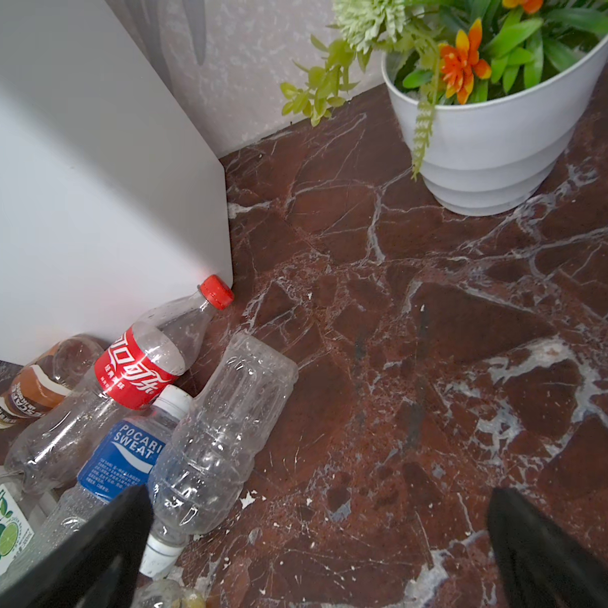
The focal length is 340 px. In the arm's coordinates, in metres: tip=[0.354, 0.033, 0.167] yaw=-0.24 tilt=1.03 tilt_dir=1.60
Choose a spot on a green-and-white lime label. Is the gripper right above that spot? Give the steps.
Green-and-white lime label: at (1, 533)
Spot straight below the gripper: (410, 506)
Offset right in the image ≈ -0.344 m
Offset up in the image ≈ -0.015 m
Image right, in the arm's axes = (cos(yaw), sin(yaw)) = (cos(-0.24), sin(-0.24)) = (0.971, -0.238)
Image up, in the arm's axes = (-sin(yaw), cos(yaw)) = (0.238, 0.971)
Move = offset right · image right + offset up · image up = -0.344 · (0.971, -0.238) + (-0.015) · (0.238, 0.971) = (-0.338, 0.067) m
Target = tip + move = (0.354, 0.033) + (-0.338, 0.067) = (0.016, 0.100) m
Distance to move = √((-0.338)² + 0.067²) = 0.345 m
Lined up (within 0.02 m)? 0.345 ≥ 0.02, so no
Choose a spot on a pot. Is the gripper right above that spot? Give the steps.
Pot: at (497, 144)
Spot straight below the gripper: (410, 506)
Offset right in the image ≈ 0.091 m
Offset up in the image ≈ 0.174 m
Image right, in the arm's axes = (cos(yaw), sin(yaw)) = (cos(-0.24), sin(-0.24)) = (0.971, -0.238)
Image up, in the arm's axes = (-sin(yaw), cos(yaw)) = (0.238, 0.971)
Move = offset right · image right + offset up · image up = 0.091 · (0.971, -0.238) + 0.174 · (0.238, 0.971) = (0.130, 0.147) m
Target = tip + move = (0.354, 0.033) + (0.130, 0.147) = (0.484, 0.180) m
Distance to move = √(0.130² + 0.147²) = 0.196 m
Lined up (within 0.02 m)? 0.196 ≥ 0.02, so no
